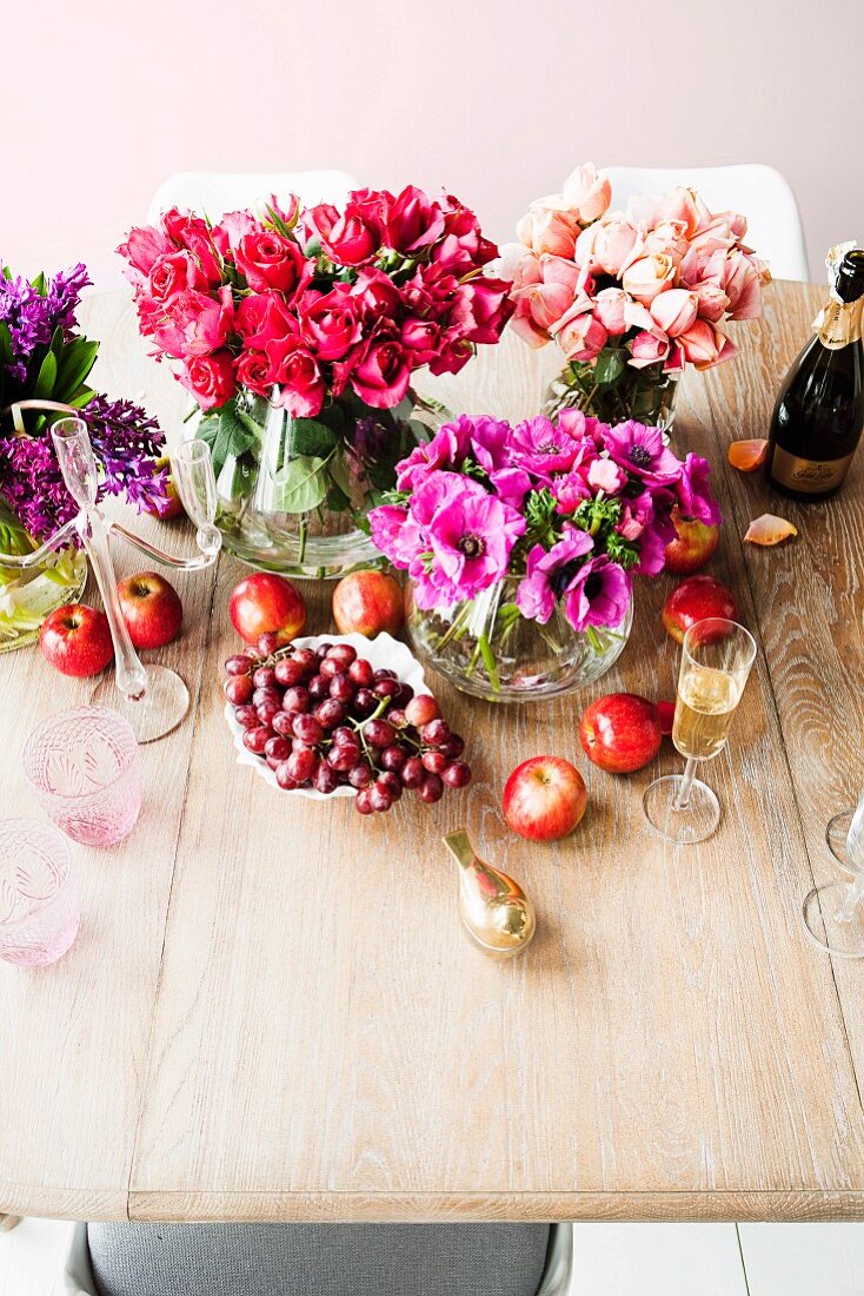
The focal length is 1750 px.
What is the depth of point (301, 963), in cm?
128.3
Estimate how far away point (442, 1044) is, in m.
1.242
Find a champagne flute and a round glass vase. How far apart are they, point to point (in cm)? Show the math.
Champagne flute: pixel (699, 726), depth ≈ 130.3 cm
Round glass vase: pixel (306, 478), depth ≈ 140.3 cm
Gap in the image plane ≈ 35.8 cm
Depth gap = 140.3 - 130.3 = 10.0 cm
Distance = sqrt(gap in the image plane^2 + depth gap^2) = sqrt(35.8^2 + 10.0^2) = 37.2 cm
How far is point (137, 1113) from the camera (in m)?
1.214
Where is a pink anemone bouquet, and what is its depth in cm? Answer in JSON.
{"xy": [540, 514], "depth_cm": 126.0}
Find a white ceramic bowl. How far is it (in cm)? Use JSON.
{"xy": [372, 655], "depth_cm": 143.1}
